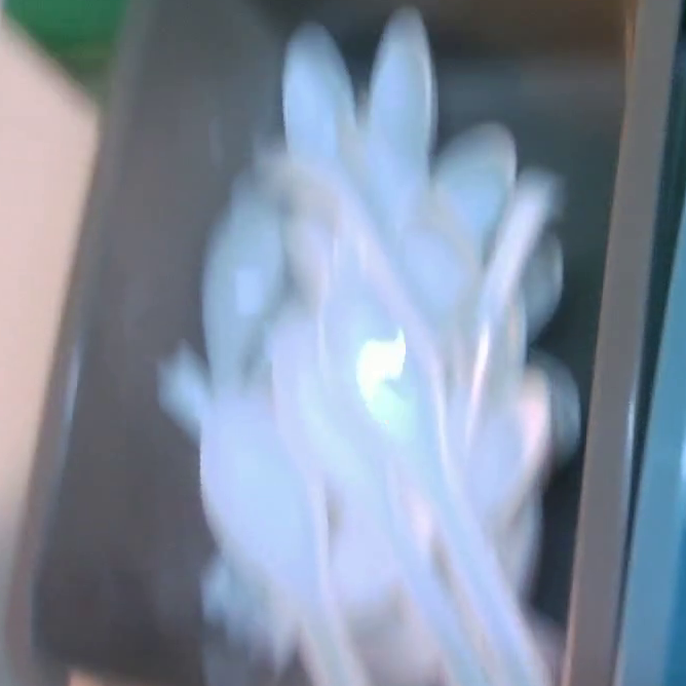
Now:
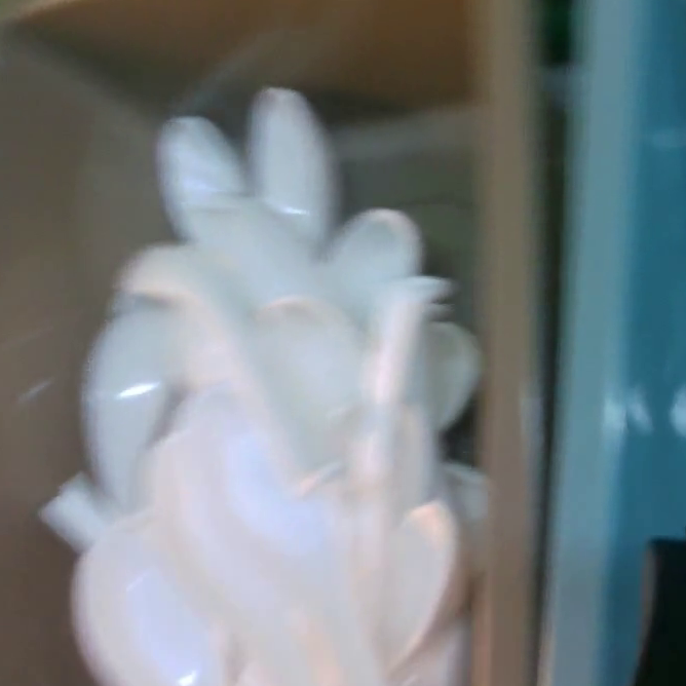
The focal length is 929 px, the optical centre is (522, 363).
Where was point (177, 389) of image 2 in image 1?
[303, 281]
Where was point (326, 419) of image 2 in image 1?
[448, 309]
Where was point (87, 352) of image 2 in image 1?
[208, 249]
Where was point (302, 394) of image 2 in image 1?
[428, 288]
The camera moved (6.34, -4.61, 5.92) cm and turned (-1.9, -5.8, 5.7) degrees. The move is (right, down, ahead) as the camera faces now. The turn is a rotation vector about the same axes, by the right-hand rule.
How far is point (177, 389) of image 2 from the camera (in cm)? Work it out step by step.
Same point in image 1: (303, 281)
Lens distortion: small
Corrected for the turn = (303, 281) rotated by (1.9, 5.8, -5.7) degrees = (391, 269)
Disparity in x = 391 - 177 = 214 px
Pixels from centre = 391 - 522 = -131 px
Depth = (focal length * move right - pixels from centre * move ahead) / disparity = (929 * 6.34 - (-131) * 5.92) / 214 = (5889.86 - (-775.52)) / 214 = 6665.38 / 214 = 31.1 cm
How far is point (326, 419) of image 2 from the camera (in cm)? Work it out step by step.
Same point in image 1: (448, 309)
Lens distortion: small
Corrected for the turn = (448, 309) rotated by (1.9, 5.8, -5.7) degrees = (535, 281)
Disparity in x = 535 - 326 = 209 px
Pixels from centre = 535 - 522 = 13 px
Depth = (focal length * move right - pixels from centre * move ahead) / disparity = (929 * 6.34 - 13 * 5.92) / 209 = (5889.86 - 76.96) / 209 = 5812.9 / 209 = 27.8 cm
